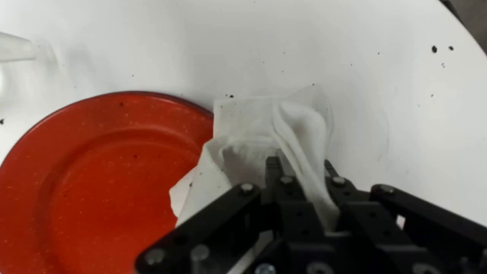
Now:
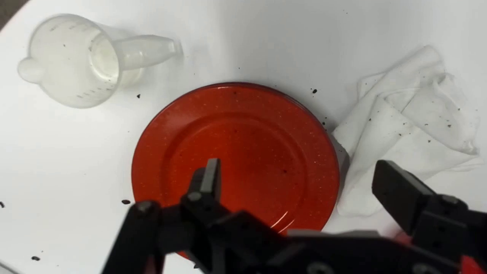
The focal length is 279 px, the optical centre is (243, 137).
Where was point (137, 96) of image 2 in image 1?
[1, 121]
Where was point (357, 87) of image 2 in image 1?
[282, 90]
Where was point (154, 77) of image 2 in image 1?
[20, 96]
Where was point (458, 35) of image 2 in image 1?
[383, 22]
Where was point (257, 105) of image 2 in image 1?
[154, 119]
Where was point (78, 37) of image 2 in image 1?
out of view
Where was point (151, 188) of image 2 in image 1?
[23, 246]
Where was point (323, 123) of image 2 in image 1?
hidden
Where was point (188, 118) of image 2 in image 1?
[64, 144]
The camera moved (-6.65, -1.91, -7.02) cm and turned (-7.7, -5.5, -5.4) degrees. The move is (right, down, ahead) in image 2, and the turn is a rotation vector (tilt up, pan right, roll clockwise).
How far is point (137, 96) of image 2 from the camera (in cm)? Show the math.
Match in image 1: (1, 121)
Lens distortion: small
Corrected for the turn = (1, 121) rotated by (7.7, 5.5, 5.4) degrees = (44, 65)
Disparity in x = 44 - 137 = -93 px
Pixels from centre = 44 - 243 = -199 px
Depth = (focal length * move right - pixels from centre * move ahead) / disparity = (279 * (-6.65) - (-199) * (-7.02)) / (-93) = (-1855.35 - 1396.98) / (-93) = -3252.33 / (-93) = 35.0 cm
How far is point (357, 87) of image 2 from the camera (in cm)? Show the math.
Match in image 1: (282, 90)
Lens distortion: small
Corrected for the turn = (282, 90) rotated by (7.7, 5.5, 5.4) degrees = (318, 54)
Disparity in x = 318 - 357 = -39 px
Pixels from centre = 318 - 243 = 75 px
Depth = (focal length * move right - pixels from centre * move ahead) / disparity = (279 * (-6.65) - 75 * (-7.02)) / (-39) = (-1855.35 - (-526.5)) / (-39) = -1328.85 / (-39) = 34.1 cm
